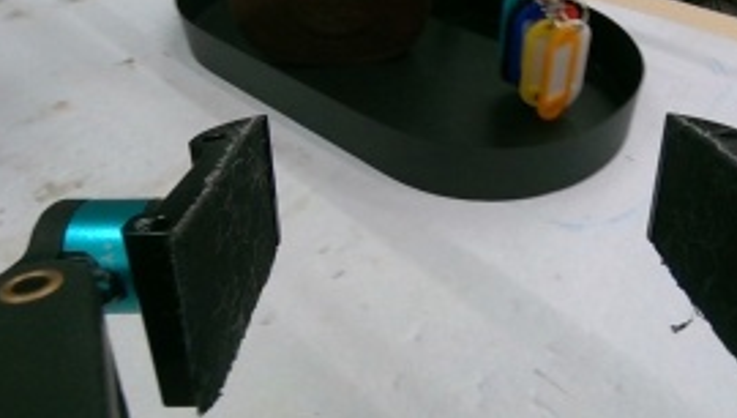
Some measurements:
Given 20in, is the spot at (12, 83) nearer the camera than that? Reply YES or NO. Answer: YES.
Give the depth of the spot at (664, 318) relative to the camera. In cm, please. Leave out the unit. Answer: 20.8
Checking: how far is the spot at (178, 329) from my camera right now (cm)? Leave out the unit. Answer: 7.6
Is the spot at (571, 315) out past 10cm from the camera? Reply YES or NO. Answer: YES.
